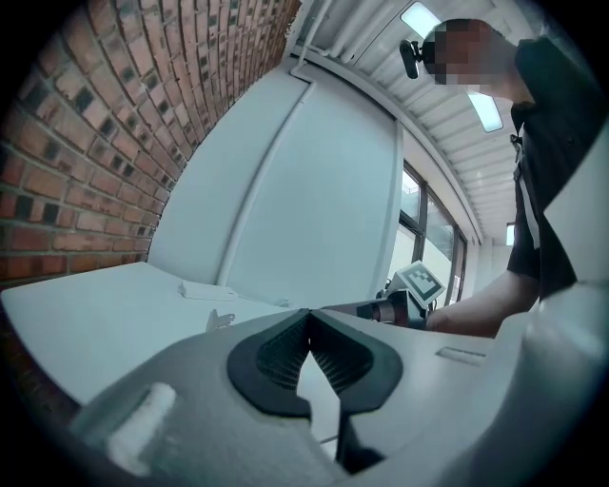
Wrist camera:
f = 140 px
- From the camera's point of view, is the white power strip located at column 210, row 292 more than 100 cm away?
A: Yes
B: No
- B
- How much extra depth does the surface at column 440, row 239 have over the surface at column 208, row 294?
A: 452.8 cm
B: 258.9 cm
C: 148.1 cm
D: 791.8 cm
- C
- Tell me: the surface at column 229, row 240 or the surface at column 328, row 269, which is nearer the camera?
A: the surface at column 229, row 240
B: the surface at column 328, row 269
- A
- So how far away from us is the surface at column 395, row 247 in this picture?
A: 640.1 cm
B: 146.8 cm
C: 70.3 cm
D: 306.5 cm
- B
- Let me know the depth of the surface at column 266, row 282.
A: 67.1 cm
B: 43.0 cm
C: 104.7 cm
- A
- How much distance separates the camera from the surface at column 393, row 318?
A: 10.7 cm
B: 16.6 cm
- B
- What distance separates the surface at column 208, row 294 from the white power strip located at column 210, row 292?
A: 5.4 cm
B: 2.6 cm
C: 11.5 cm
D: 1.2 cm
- D
